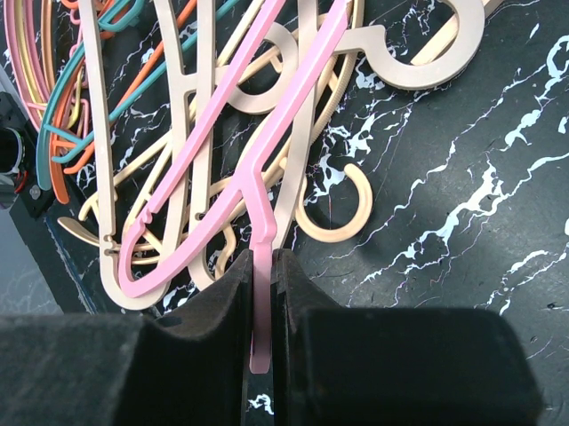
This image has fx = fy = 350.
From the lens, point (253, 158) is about 20.3 centimetres away.
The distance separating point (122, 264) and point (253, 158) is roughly 22.3 centimetres.
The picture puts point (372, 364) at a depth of 3.0 centimetres.
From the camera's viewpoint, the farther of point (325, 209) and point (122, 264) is point (122, 264).
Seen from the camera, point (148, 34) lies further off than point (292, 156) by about 10.9 centimetres.
